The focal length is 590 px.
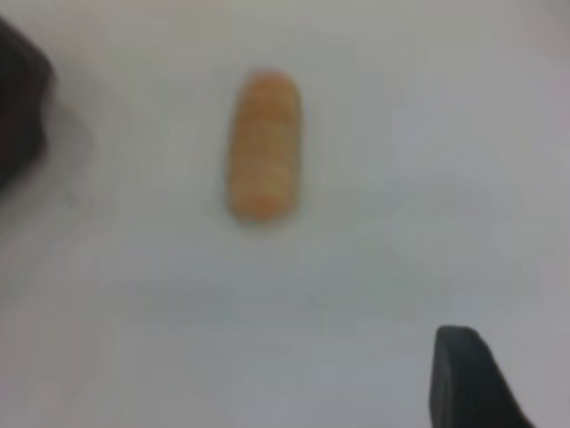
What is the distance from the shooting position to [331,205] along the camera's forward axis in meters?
0.522

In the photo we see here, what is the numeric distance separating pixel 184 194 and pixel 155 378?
0.542 ft

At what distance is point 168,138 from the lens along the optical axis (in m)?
0.566

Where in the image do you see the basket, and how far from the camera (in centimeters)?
[8, 110], 49.6 centimeters

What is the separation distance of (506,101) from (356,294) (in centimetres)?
25.0

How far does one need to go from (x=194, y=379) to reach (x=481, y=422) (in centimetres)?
38.5

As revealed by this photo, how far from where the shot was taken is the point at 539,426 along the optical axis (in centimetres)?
42.0

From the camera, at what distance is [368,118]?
0.569 metres

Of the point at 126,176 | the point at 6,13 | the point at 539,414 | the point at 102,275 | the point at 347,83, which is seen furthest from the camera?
the point at 6,13

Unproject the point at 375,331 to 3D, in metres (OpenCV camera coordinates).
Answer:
(0.071, 0.092, 0.461)

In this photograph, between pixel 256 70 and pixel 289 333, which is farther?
pixel 256 70

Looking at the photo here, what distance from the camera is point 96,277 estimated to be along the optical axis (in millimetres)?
496

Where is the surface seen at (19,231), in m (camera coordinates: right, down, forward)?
(-0.231, 0.015, 0.522)

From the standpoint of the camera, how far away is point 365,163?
543 millimetres

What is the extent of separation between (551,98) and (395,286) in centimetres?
25.3

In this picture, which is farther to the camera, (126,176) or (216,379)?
(126,176)

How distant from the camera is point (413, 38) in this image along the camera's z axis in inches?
24.45

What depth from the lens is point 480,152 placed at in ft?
1.783
